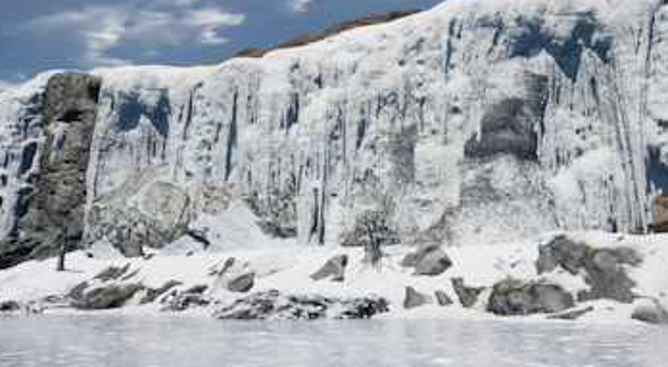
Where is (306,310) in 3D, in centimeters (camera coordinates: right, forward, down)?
(-99, 2279, 469)

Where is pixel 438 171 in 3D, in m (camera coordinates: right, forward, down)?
(5.50, 31.78, -0.60)

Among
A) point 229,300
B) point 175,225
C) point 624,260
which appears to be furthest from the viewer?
point 175,225

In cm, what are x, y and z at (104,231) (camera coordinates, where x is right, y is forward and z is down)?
(-1368, 3851, 293)

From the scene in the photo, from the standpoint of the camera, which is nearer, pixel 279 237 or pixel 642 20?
pixel 642 20

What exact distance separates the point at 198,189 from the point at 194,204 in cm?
125

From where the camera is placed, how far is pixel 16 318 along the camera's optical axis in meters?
25.5

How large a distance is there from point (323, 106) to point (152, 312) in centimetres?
1556

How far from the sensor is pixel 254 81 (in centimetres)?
4000

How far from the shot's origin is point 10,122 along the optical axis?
43.5m

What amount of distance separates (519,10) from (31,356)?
2743 centimetres

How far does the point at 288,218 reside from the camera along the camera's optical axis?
117 ft

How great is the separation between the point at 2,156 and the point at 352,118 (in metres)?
24.2

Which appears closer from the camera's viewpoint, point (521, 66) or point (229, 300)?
point (229, 300)

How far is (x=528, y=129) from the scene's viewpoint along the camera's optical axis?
99.6 feet

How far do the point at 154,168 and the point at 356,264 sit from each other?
19180 millimetres

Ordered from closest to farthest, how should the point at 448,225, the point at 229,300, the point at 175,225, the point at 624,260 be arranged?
the point at 624,260
the point at 229,300
the point at 448,225
the point at 175,225

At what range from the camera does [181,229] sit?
37322 millimetres

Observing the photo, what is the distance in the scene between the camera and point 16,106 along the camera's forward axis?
43.7 m

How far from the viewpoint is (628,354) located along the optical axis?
10.5m

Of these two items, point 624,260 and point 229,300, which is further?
point 229,300

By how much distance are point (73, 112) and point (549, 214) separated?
31.7m

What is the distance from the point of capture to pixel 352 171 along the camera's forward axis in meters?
34.4
